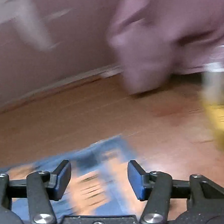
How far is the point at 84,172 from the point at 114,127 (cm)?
11.2 cm
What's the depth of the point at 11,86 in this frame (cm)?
53.9 cm
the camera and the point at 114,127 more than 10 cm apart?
yes
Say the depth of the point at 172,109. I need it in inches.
14.3 in
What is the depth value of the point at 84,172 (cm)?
25.1 cm
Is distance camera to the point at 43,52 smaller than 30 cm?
no
